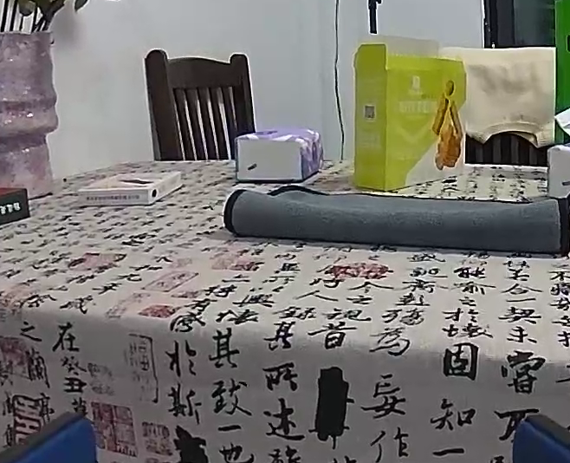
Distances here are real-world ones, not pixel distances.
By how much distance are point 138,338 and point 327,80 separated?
196.7 cm

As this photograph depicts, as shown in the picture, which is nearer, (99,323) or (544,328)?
(544,328)

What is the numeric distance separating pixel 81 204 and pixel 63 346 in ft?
1.352

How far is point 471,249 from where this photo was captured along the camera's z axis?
0.498m

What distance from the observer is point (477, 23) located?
2.203 m

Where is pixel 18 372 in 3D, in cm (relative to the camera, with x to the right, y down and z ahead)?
(-19.2, 9.9, 42.8)

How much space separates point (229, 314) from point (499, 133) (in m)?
1.490

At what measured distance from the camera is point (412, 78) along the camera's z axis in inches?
31.32

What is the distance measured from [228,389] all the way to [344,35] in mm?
1979

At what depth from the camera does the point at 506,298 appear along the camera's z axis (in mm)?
380

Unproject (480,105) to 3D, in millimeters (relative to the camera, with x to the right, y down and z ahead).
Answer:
(534, -351, 1697)

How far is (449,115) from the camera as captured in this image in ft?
2.880

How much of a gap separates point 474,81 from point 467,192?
1.029 m

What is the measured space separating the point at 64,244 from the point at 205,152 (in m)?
0.981

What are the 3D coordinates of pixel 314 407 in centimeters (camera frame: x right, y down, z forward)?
(1.6, 9.5, 34.1)

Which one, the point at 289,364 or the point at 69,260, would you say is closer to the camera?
the point at 289,364

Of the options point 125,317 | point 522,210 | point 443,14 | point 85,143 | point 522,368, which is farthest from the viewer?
point 443,14

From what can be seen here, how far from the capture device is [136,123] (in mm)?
1335

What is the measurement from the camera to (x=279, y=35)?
1975 mm

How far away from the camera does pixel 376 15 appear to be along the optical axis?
2244mm

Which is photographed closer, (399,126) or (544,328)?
(544,328)

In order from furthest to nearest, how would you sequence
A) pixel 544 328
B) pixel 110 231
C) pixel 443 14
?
pixel 443 14 > pixel 110 231 > pixel 544 328

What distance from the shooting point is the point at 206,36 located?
5.189ft
